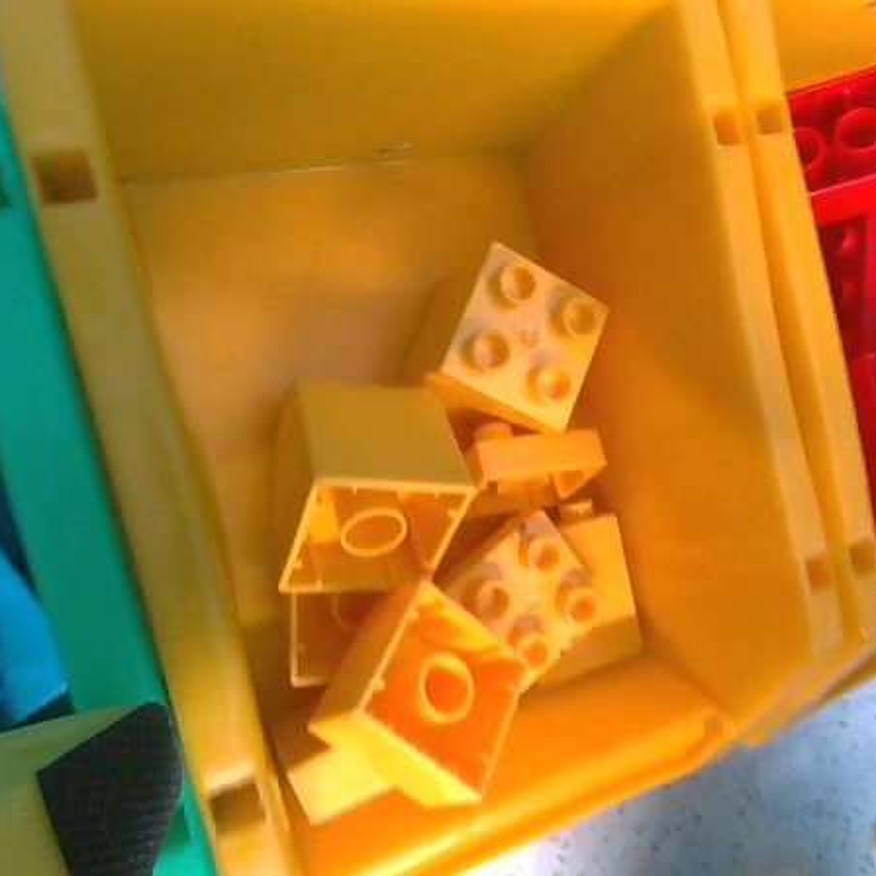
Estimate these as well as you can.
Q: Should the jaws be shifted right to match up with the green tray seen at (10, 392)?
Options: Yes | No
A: No
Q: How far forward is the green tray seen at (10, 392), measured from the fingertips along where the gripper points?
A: 2.2 centimetres
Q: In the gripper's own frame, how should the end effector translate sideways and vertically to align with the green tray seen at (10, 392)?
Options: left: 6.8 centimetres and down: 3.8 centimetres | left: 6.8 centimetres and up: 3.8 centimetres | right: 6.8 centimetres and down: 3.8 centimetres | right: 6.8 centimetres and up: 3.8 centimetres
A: left: 6.8 centimetres and up: 3.8 centimetres
